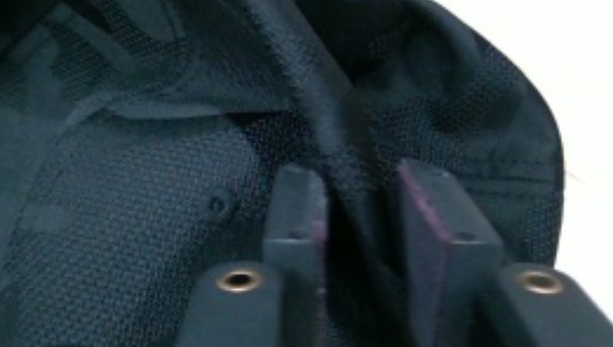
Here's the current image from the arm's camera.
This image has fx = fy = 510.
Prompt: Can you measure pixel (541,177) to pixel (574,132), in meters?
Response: 0.066

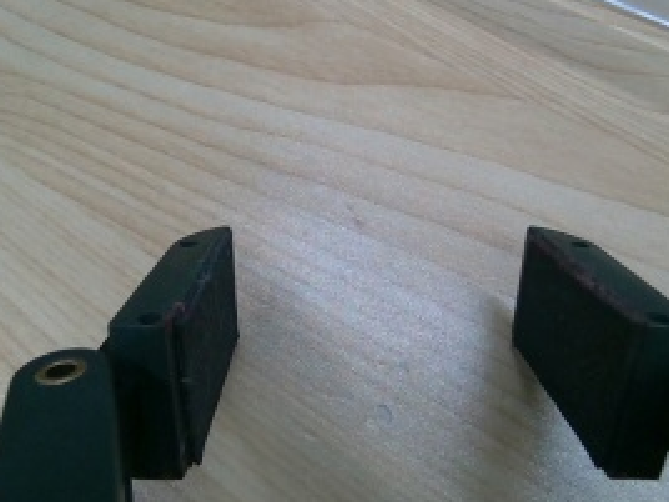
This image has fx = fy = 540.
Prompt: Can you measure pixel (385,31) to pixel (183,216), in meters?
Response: 0.079

